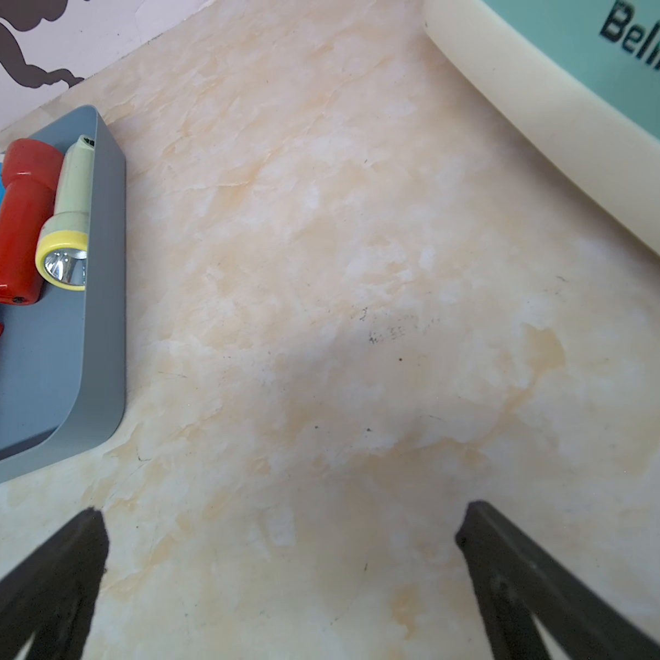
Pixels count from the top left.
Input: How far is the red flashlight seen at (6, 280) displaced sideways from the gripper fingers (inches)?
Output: 8.1 in to the left
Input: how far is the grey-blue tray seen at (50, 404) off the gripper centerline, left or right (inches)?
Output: 6.3 in to the left
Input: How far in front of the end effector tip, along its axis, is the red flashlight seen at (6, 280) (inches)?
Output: ~7.4 in
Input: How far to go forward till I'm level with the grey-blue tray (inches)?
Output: ~5.2 in
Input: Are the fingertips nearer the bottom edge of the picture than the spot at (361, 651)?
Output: no
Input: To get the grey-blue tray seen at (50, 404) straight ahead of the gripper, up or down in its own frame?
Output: down
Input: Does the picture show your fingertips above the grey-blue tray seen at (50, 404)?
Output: no
